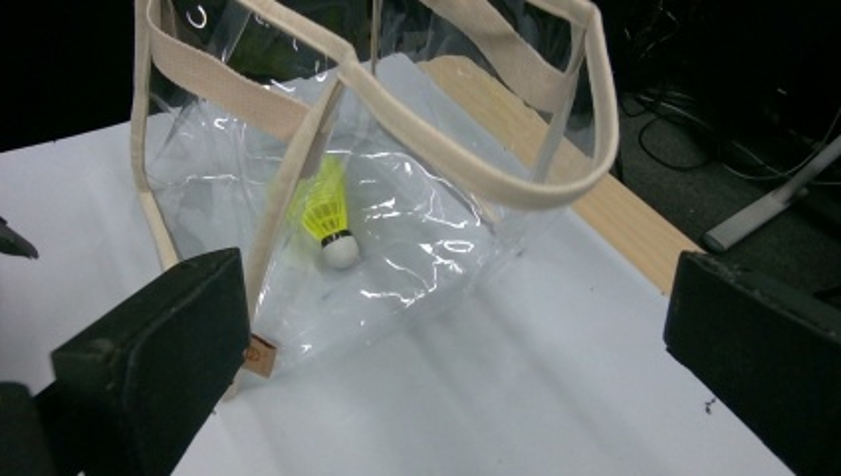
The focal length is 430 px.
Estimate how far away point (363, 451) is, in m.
0.26
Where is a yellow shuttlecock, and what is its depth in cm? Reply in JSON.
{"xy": [326, 205], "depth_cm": 32.7}
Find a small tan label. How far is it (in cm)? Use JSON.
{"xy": [260, 352], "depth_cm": 24.5}
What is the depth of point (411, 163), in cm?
41.0
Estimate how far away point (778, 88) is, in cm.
135.9
